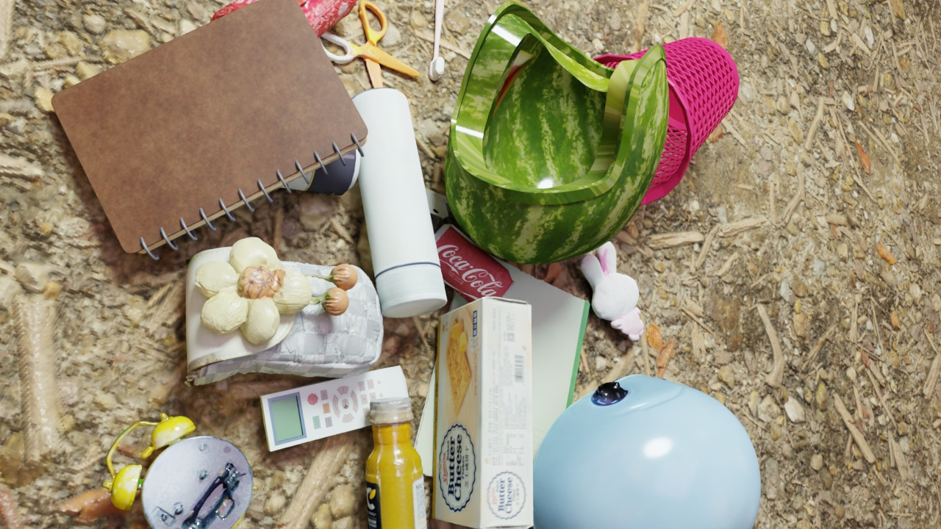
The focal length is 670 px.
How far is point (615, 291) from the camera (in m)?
0.818
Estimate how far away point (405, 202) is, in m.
0.646
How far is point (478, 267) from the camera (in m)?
0.689
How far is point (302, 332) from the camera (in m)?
0.532
